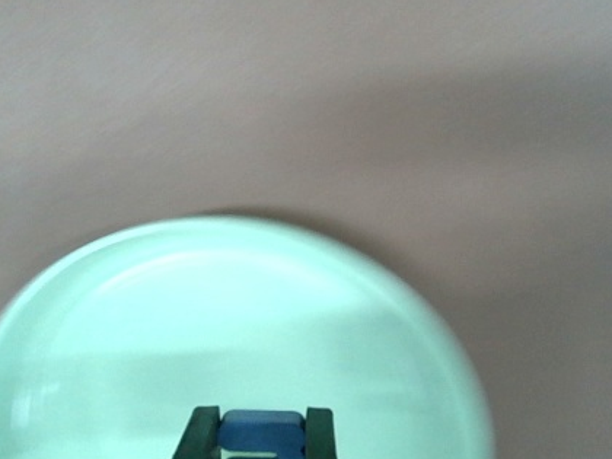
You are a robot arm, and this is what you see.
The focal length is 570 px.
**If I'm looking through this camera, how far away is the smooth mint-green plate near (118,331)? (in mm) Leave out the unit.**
229

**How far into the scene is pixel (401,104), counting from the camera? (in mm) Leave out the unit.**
206

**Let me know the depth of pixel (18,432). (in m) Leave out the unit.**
0.234

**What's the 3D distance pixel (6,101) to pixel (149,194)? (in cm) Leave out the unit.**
6.4

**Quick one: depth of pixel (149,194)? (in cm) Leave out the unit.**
21.9

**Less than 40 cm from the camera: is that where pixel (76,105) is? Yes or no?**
Yes

